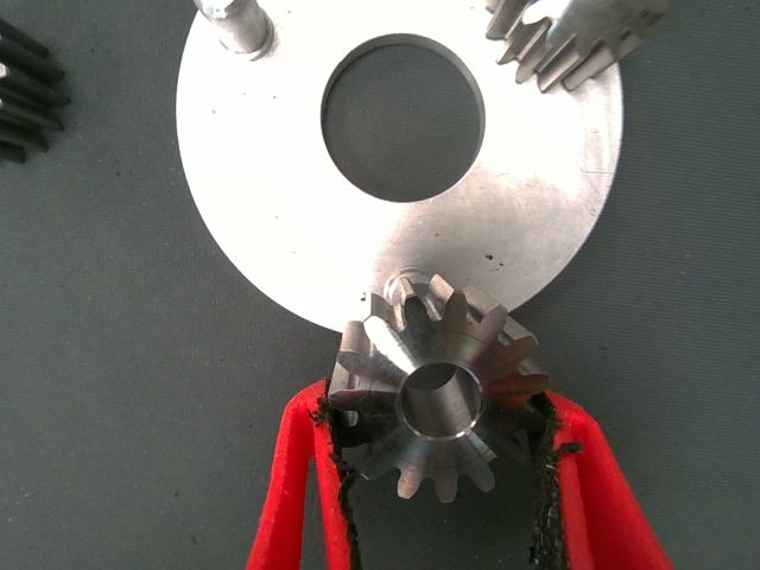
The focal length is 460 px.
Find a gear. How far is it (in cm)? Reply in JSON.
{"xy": [412, 403], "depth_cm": 8.5}
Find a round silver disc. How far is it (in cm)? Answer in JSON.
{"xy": [321, 244], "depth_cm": 14.1}
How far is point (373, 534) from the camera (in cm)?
15.7
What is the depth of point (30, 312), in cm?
14.5
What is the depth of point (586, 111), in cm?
14.1
